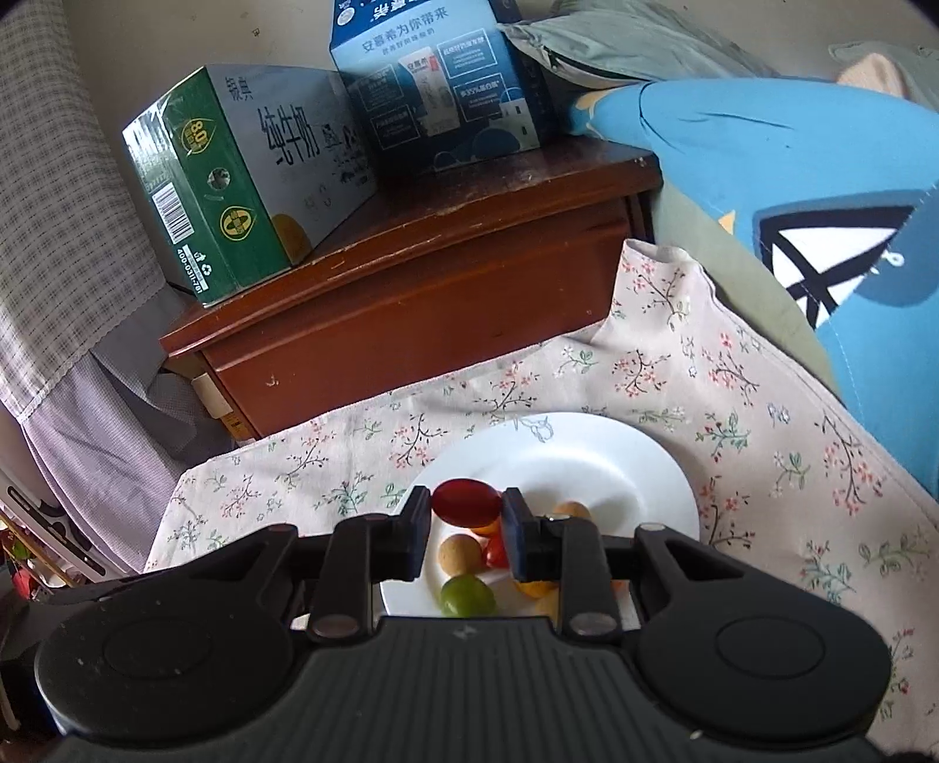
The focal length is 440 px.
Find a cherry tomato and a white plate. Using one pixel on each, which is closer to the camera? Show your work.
Cherry tomato: pixel (461, 502), depth ~ 13.9 cm
White plate: pixel (598, 462), depth ~ 29.3 cm
Depths: 13.9 < 29.3
Answer: cherry tomato
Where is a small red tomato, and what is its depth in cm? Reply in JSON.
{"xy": [493, 557], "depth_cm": 25.0}
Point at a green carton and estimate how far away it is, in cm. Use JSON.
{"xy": [249, 160], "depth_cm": 28.5}
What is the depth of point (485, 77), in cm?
41.3
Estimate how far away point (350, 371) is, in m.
0.42
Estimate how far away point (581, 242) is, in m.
0.35
